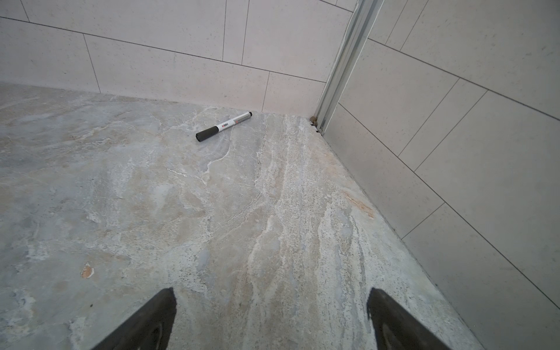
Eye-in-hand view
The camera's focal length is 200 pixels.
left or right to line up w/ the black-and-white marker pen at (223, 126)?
To bring the tool in line with the black-and-white marker pen at (223, 126), nudge it left.

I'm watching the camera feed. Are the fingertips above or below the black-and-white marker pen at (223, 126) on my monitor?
The fingertips appear below the black-and-white marker pen at (223, 126) in the image.

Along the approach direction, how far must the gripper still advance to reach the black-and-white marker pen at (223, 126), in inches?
For the fingertips to be even with the black-and-white marker pen at (223, 126), the arm must advance 11.3 inches.

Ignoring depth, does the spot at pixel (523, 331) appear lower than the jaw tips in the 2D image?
Yes.

